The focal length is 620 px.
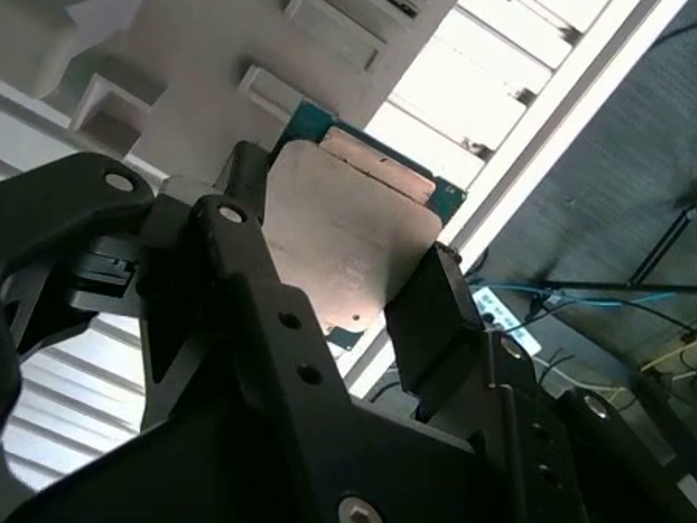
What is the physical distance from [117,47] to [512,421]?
12.23 inches

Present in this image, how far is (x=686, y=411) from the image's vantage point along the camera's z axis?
157.1 cm

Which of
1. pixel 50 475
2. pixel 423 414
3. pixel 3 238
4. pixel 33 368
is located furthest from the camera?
pixel 50 475

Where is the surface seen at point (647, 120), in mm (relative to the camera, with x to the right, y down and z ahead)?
(580, -274, 1233)

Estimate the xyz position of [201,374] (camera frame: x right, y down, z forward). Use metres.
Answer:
(-0.023, 0.017, 0.094)

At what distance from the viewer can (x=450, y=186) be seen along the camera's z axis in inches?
5.78

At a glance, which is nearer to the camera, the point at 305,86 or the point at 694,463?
the point at 305,86

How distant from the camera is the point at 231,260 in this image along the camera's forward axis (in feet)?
0.320

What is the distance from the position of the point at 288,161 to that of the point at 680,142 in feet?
4.341

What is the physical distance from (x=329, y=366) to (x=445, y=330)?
0.187 feet

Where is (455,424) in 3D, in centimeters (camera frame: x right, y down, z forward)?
(1.9, 2.9, 11.2)

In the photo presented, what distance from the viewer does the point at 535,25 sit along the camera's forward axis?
34.7 centimetres

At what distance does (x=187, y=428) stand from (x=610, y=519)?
73 millimetres

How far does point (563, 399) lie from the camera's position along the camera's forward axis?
119 millimetres

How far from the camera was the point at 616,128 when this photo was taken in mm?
1234

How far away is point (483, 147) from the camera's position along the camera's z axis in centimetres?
38.0

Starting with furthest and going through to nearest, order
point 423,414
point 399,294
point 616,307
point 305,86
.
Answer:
point 616,307, point 305,86, point 399,294, point 423,414

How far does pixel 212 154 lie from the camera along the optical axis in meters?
0.361

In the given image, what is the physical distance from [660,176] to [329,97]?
3.756 ft

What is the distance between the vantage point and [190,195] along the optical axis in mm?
124

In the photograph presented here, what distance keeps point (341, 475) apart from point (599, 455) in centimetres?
6.2

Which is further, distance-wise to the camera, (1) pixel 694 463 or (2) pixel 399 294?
(1) pixel 694 463

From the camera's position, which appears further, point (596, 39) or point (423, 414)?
point (596, 39)
